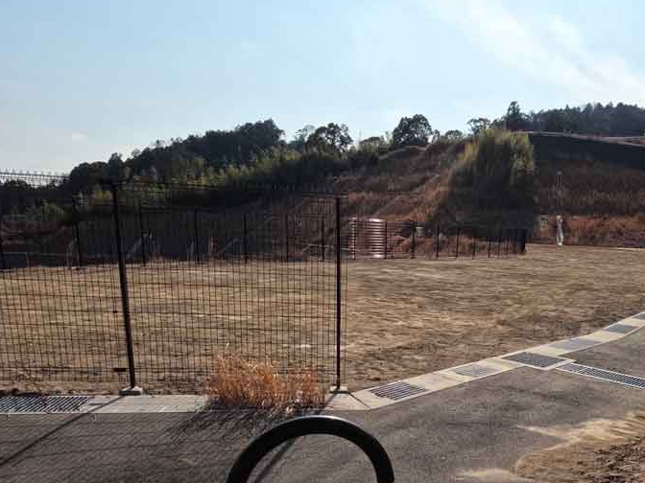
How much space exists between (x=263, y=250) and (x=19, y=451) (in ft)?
95.3

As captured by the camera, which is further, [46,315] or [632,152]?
[632,152]

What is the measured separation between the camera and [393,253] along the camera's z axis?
30227 mm

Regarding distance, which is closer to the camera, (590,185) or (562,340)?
(562,340)

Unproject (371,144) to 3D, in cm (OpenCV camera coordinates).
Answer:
(729, -1316, 7407)

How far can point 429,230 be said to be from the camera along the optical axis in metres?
37.5

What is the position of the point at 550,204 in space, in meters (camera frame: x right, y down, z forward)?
(20.45, -3.35, 44.71)

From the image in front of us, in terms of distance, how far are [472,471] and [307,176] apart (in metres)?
64.7

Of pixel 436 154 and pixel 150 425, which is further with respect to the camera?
pixel 436 154

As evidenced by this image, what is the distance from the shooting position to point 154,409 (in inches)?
212

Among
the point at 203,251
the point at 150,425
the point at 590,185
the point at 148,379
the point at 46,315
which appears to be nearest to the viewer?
the point at 150,425

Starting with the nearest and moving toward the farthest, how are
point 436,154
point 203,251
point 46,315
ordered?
point 46,315 → point 203,251 → point 436,154

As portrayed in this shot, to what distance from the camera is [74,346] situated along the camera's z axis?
8600mm

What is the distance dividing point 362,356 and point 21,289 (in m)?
11.5

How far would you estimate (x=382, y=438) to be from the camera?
174 inches

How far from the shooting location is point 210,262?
21.5 m

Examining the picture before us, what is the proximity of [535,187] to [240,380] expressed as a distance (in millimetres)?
48042

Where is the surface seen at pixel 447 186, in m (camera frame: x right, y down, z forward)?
(12.35, -5.28, 50.45)

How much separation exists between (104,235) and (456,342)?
33768 millimetres

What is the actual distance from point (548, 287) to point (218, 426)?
11.6 metres

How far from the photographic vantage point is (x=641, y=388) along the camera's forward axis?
17.4ft

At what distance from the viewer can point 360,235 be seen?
3284cm

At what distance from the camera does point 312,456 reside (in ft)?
13.7
